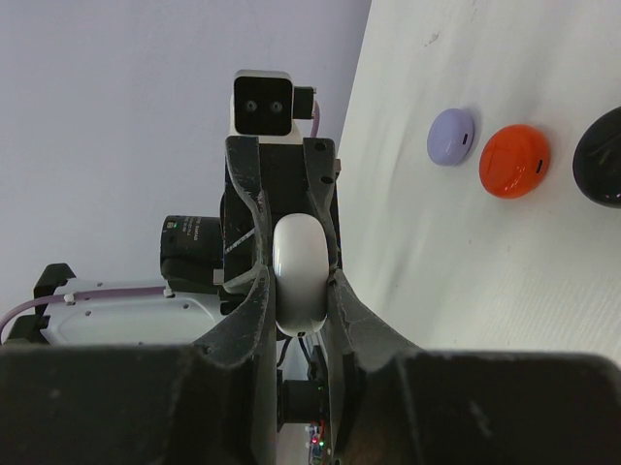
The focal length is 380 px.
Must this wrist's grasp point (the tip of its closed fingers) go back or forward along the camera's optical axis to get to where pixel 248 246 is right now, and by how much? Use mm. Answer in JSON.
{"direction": "forward", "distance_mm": 62}

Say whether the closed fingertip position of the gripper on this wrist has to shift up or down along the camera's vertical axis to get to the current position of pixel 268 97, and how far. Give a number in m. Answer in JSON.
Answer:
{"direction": "up", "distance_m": 0.111}

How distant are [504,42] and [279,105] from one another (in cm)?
18.1

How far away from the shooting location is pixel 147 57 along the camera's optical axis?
63.8 centimetres

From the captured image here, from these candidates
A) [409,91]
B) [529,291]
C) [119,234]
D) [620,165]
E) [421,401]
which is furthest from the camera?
[119,234]

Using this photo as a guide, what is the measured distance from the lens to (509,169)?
0.791 feet

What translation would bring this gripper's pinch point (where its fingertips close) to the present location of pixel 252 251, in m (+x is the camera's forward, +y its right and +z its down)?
(0.061, -0.030, -0.007)

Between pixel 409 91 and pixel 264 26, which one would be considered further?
pixel 264 26

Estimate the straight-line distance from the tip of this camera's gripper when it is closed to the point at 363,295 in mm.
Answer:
363

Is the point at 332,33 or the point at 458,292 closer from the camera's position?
the point at 458,292

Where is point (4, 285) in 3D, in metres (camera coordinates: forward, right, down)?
(0.762, -0.622, 0.105)

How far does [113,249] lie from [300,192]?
0.66 m

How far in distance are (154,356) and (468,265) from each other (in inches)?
11.77

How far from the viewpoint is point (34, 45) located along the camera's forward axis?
60.6 cm

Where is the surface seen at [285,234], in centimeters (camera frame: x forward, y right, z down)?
(13.9, -0.9, 0.0)

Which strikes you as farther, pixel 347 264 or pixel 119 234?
pixel 119 234

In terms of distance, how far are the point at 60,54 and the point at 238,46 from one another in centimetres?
29.0

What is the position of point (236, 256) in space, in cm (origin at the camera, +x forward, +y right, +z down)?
(22.0, -4.3, 1.3)

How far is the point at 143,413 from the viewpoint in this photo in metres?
0.03

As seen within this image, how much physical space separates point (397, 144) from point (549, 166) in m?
0.23

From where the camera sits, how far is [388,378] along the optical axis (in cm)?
4.2

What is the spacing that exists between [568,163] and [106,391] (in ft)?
0.85

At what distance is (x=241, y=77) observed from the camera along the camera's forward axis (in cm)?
25.1

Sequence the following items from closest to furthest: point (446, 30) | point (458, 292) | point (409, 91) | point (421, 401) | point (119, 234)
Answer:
point (421, 401)
point (458, 292)
point (446, 30)
point (409, 91)
point (119, 234)

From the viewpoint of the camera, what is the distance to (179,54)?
0.64 meters

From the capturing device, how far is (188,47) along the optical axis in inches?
25.29

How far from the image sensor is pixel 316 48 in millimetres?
673
